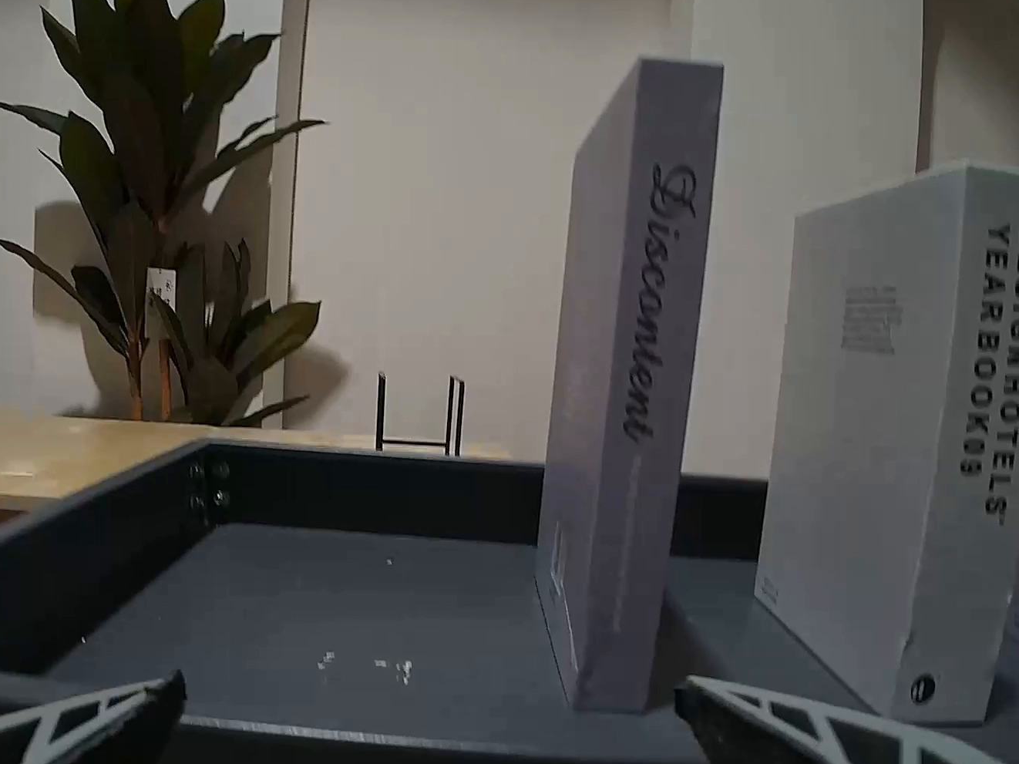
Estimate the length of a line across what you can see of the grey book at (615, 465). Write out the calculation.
Real size ≈ 23.7 cm
Opposite edges: (592, 709), (655, 59)
Size in the image = √((655 − 592)² + (709 − 59)²) = 653 px
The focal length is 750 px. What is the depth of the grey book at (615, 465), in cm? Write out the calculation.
Depth = focal length × real size ÷ size in the image = 750 × 23.7 ÷ 653 = 27.2 cm
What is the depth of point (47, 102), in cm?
152.1
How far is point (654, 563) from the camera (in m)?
0.276
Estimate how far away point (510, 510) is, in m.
0.493
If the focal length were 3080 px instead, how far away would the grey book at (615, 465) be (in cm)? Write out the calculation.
Depth = focal length × real size ÷ size in the image = 3080 × 23.7 ÷ 653 = 111.8 cm
